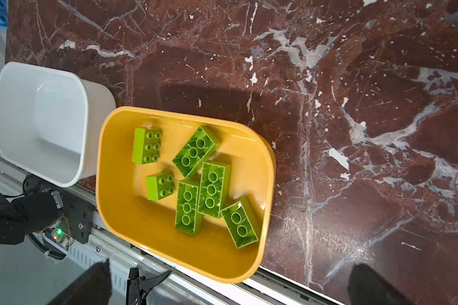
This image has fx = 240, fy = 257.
Q1. Suppose the lens faces south horizontally: is the yellow container at (140, 219) more to the west or east of the image centre?
[1] west
[2] east
A1. [2]

Q2. With the camera turning leftward, would whatever is at the centre of the current view leave the shot earlier or later than the yellow container at (140, 219)?
[1] earlier
[2] later
A2. [1]

